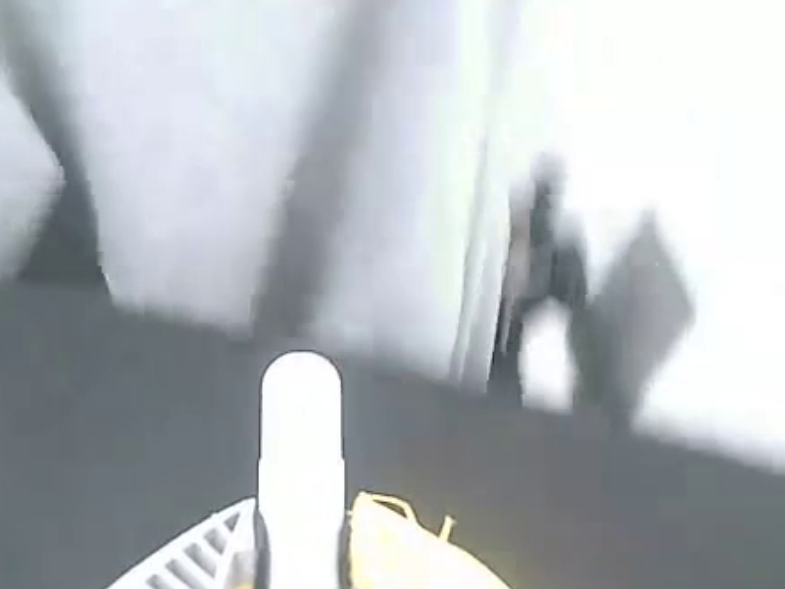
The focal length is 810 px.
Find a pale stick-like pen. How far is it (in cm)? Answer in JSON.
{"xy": [304, 461], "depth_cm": 13.3}
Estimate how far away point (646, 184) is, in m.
1.408
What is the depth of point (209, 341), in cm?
38.4
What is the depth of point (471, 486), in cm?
37.1
